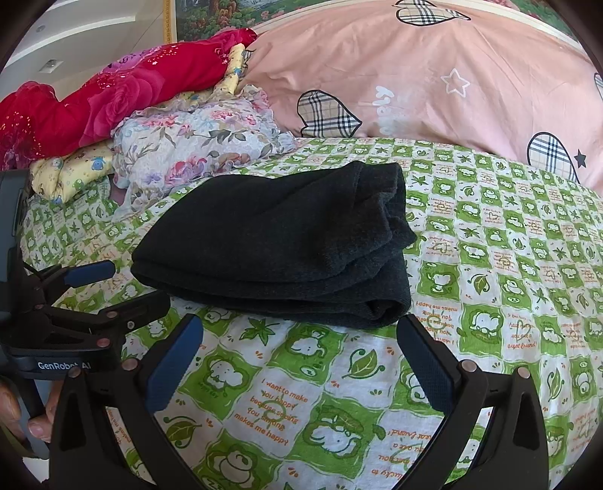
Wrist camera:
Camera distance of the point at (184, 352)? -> 0.083 meters
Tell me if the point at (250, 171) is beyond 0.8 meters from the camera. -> no
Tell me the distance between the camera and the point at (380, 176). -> 0.155 meters
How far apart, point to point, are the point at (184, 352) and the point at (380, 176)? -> 0.161 meters
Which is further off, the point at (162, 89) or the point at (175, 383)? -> the point at (162, 89)
